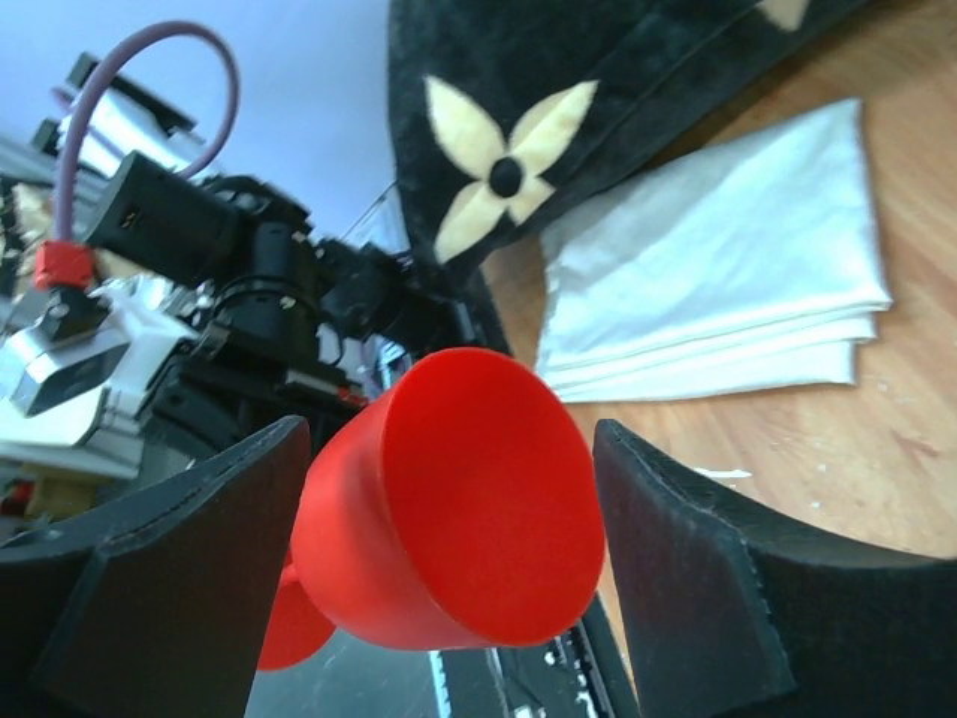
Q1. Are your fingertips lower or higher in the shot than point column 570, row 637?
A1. higher

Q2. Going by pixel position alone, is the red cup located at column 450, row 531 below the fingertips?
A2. yes

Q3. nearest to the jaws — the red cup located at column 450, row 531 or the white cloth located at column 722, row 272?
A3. red cup

